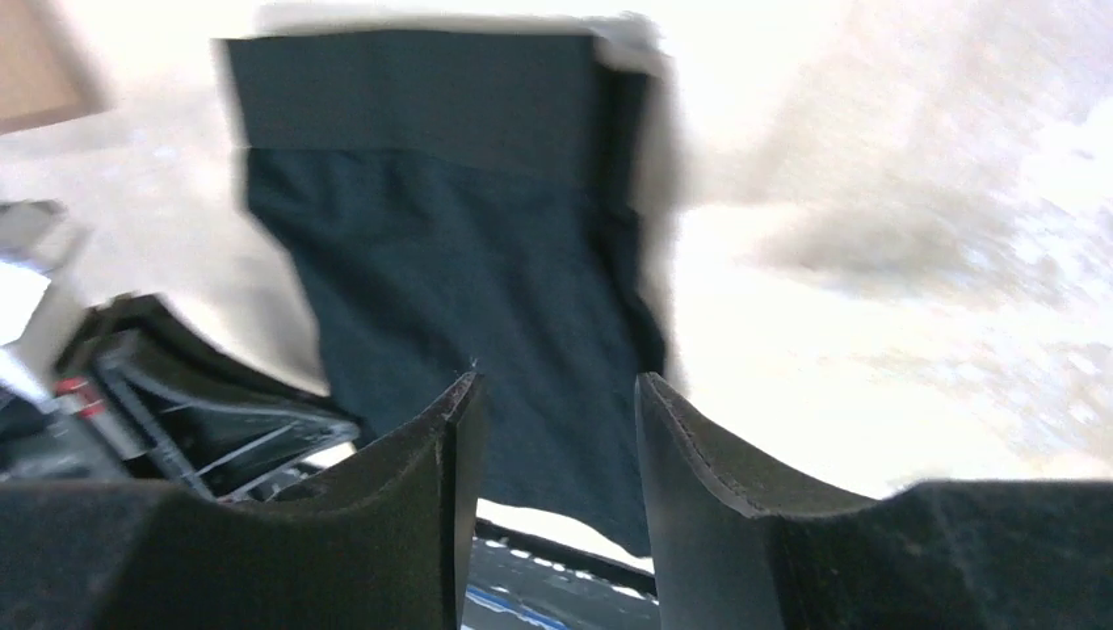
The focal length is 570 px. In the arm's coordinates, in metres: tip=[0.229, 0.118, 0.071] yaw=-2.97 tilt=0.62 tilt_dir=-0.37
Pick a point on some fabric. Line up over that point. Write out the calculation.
Fabric: pixel (442, 141)
Where the gripper would land: (650, 289)
Offset right in the image ≈ -0.078 m
Offset up in the image ≈ 0.039 m
Image right, in the arm's axes = (cos(yaw), sin(yaw)) = (cos(-2.97), sin(-2.97)) = (-0.985, -0.171)
Image up, in the arm's axes = (-sin(yaw), cos(yaw)) = (0.171, -0.985)
Move = offset right × image right + offset up × image up = -0.078 × (-0.985, -0.171) + 0.039 × (0.171, -0.985) = (0.083, -0.025) m
New position = tip + move = (0.229, 0.118) + (0.083, -0.025) = (0.312, 0.093) m
Length of the move = √(0.083² + (-0.025)²) = 0.087 m
Lined up before the move (within 0.02 m)? 0.087 ≥ 0.02, so no
